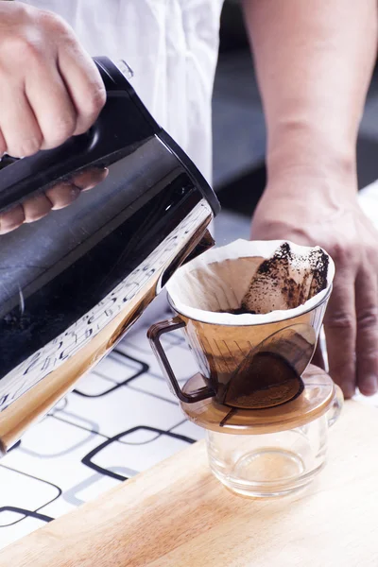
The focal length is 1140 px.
What is the longest measurement of the white paper filter?
(A) 4.5 inches
(B) 8.9 inches
(C) 2.3 inches
(D) 17.6 inches
Answer: (A) 4.5 inches
For this image, determine the depth of the kettle spout at <188, 255>.
(A) 20.3 inches
(B) 29.2 inches
Answer: (B) 29.2 inches
So how far is the kettle spout at <188, 255> from the glass cup at <272, 455>?
(A) 24.8 inches
(B) 12.3 inches
(C) 6.1 inches
(D) 50.3 inches
Answer: (C) 6.1 inches
What is the depth value of the white paper filter?
(A) 105.9 inches
(B) 31.4 inches
(C) 57.7 inches
Answer: (B) 31.4 inches
